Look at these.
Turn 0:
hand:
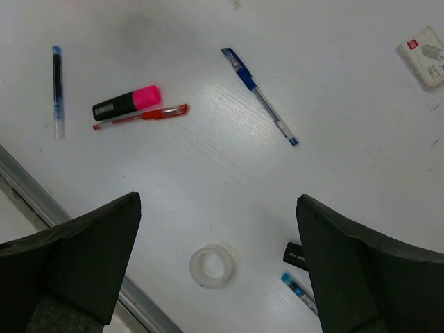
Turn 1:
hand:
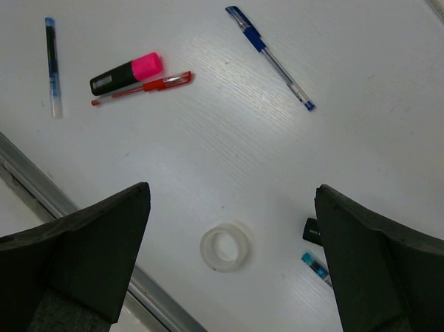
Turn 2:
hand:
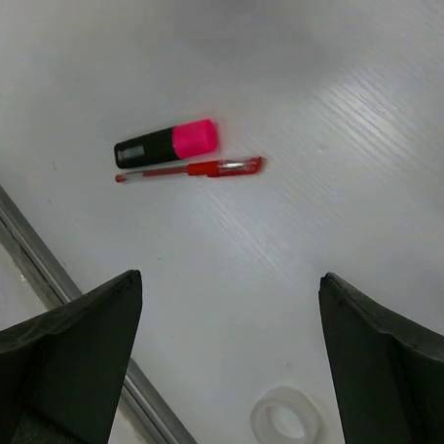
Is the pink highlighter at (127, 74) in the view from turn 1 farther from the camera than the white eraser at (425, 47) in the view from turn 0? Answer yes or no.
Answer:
yes
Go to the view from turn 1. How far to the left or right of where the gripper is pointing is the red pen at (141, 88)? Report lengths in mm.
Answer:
left by 122
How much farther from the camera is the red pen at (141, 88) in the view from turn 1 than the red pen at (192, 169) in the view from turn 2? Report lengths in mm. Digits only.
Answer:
49
